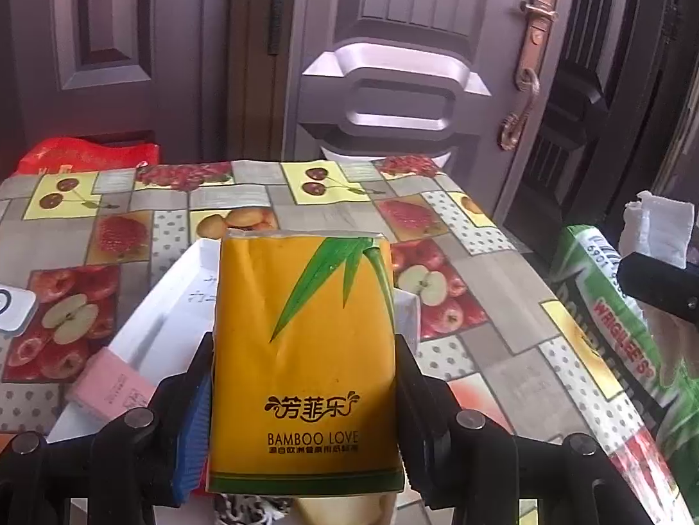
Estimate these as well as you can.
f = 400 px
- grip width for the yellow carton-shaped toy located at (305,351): 5 cm.
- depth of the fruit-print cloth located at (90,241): 45 cm.
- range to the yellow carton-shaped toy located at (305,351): 10 cm.
